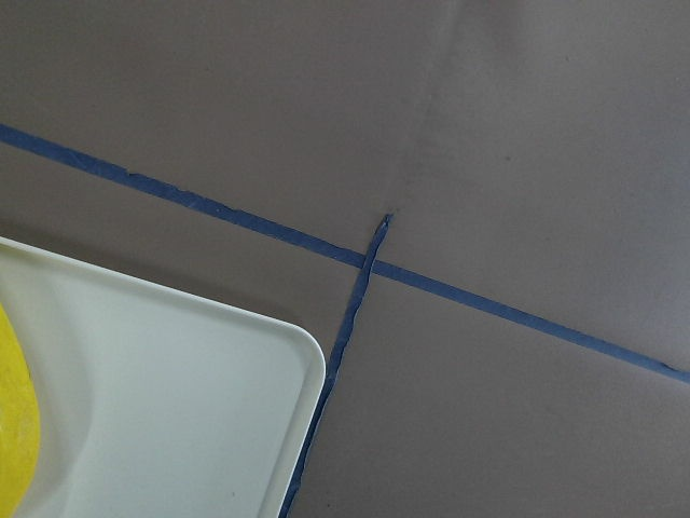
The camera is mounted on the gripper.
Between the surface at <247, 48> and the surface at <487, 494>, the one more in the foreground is the surface at <247, 48>.
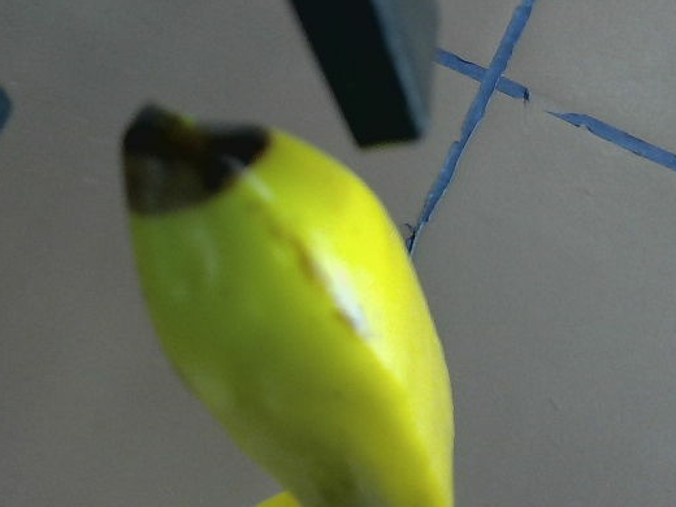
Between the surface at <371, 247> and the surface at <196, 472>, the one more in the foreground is the surface at <371, 247>.
